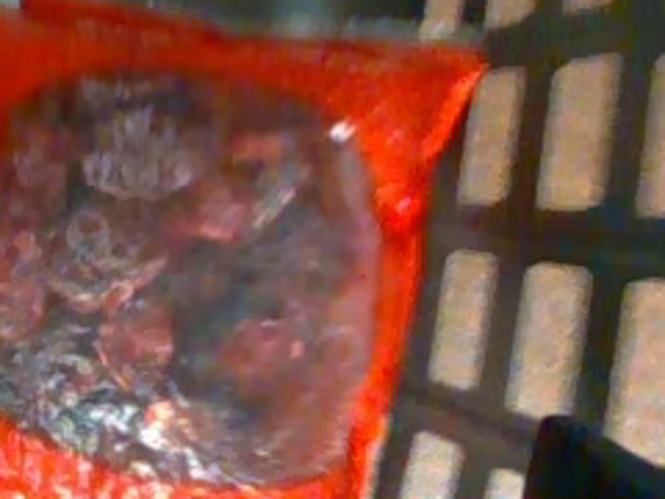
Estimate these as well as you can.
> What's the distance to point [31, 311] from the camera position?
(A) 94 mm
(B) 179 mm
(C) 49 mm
B
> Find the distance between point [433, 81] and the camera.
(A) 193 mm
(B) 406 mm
A
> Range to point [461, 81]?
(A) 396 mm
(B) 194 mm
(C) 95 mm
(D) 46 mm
B
